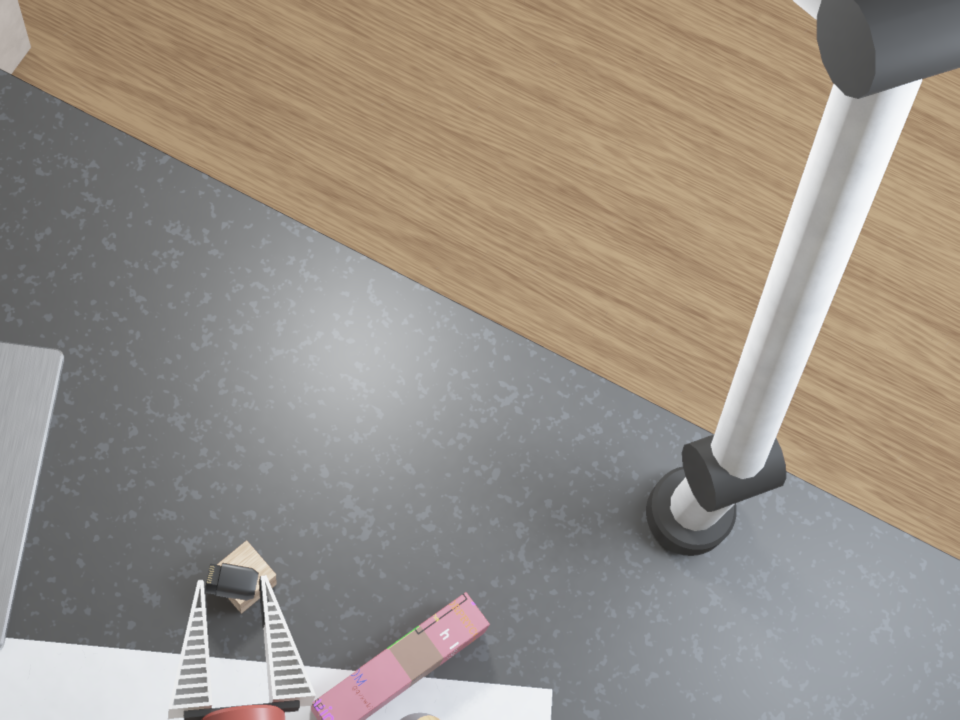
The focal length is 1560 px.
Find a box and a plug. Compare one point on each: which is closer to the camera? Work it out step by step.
Box: pixel (403, 663), depth ≈ 146.5 cm
Plug: pixel (232, 581), depth ≈ 128.0 cm
Compare the depths: 128.0 < 146.5
Closer to the camera: plug
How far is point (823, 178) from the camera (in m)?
1.045
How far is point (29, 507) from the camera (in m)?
1.509
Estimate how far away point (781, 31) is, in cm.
282.7
